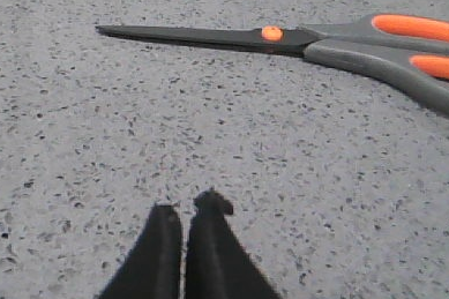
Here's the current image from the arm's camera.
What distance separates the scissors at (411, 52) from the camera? 268 millimetres
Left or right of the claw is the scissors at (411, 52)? right
